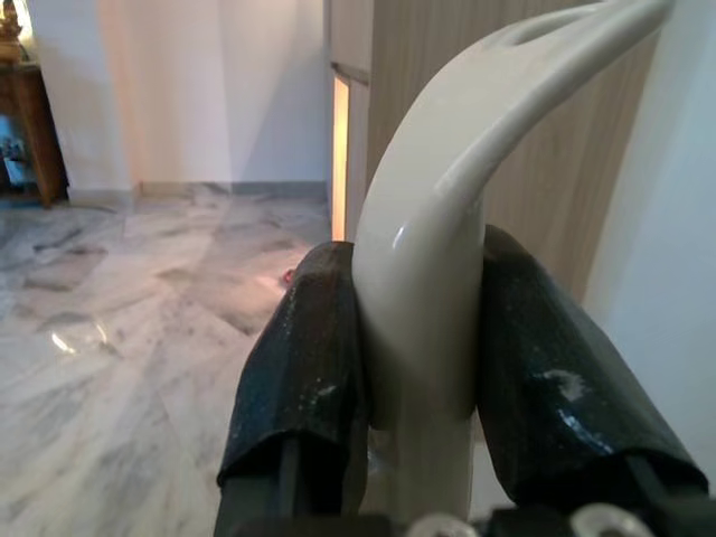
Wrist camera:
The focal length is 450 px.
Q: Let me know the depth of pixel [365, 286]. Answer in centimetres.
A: 7.0 centimetres.
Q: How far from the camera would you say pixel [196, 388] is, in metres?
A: 1.146 metres.
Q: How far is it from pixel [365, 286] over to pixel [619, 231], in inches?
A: 35.1 inches.
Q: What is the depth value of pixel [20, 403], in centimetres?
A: 108.5 centimetres.
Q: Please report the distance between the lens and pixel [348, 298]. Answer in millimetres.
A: 71 millimetres.
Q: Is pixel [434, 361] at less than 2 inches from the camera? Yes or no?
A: No.
